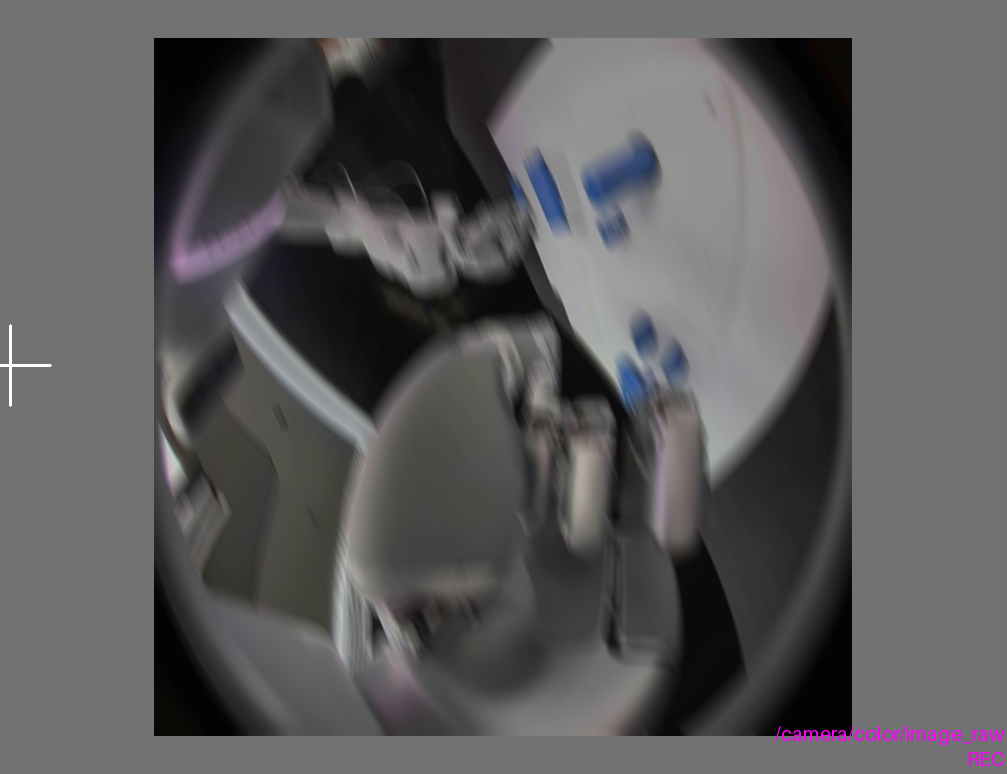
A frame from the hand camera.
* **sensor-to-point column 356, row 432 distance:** 133cm.
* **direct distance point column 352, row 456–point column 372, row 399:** 40cm.
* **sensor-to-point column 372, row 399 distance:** 139cm.
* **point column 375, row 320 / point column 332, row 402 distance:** 79cm.
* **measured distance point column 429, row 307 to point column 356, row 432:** 106cm.
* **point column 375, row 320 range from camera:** 100cm.
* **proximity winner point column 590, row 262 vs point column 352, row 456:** Point column 590, row 262.
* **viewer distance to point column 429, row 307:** 103cm.
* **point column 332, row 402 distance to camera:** 124cm.
